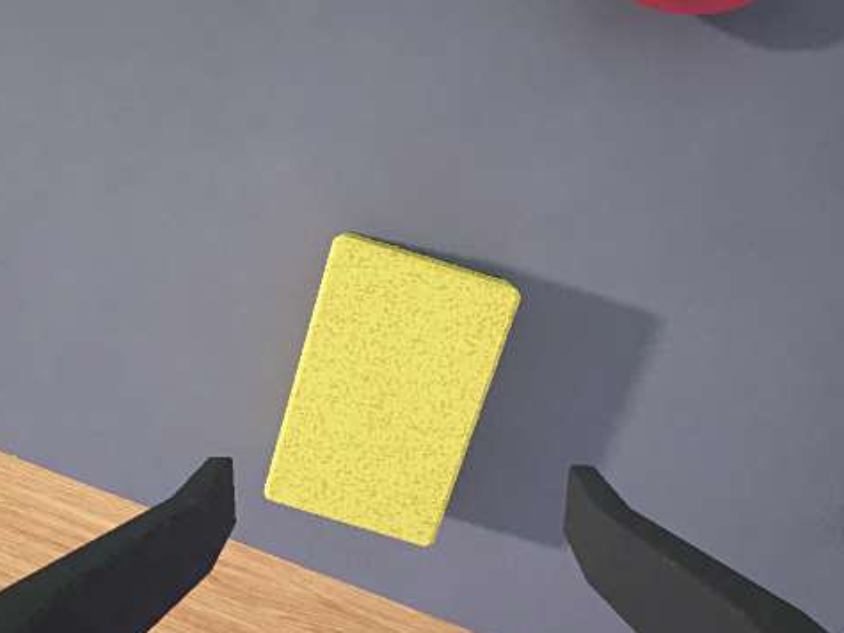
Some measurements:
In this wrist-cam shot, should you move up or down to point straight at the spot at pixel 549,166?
Up.
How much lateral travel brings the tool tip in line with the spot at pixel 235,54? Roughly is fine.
Left by 7 cm.
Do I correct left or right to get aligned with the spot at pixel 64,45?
Left.
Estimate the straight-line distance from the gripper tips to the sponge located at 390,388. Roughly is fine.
~8 cm.
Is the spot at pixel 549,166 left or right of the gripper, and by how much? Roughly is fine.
Right by 6 cm.
